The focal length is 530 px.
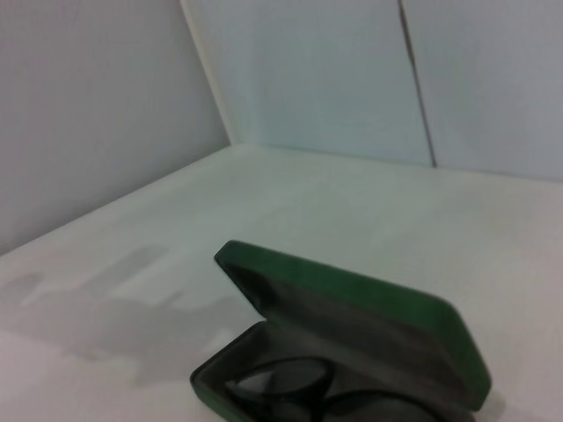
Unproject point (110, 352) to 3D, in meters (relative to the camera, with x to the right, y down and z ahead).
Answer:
(-0.131, 0.104, 0.397)

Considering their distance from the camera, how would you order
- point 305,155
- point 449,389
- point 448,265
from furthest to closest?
point 305,155, point 448,265, point 449,389

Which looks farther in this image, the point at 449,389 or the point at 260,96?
the point at 260,96

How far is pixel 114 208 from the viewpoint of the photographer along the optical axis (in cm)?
69.6

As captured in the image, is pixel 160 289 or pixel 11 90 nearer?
pixel 160 289

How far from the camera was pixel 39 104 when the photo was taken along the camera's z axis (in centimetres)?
65.1

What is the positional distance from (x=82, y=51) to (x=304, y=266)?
20.49 inches

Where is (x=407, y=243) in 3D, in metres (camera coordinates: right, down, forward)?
(0.095, 0.025, 0.421)

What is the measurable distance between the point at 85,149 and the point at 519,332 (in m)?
0.57

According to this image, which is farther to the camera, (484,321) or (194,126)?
(194,126)

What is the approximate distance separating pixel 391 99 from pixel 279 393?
0.34 m

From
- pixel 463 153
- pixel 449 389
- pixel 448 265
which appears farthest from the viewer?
pixel 463 153

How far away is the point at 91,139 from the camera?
691 millimetres

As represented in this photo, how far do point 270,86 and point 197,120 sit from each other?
0.492 feet

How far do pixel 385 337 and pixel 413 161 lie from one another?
0.33 meters

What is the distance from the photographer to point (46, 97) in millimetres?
653

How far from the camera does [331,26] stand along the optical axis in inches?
21.61

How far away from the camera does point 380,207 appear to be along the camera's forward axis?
492mm

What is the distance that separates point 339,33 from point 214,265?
267 millimetres

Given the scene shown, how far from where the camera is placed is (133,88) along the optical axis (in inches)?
27.76

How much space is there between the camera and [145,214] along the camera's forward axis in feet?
2.12

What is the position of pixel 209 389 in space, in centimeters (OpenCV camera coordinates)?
(-4.5, 10.2, 31.0)

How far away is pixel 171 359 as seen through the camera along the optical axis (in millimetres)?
369
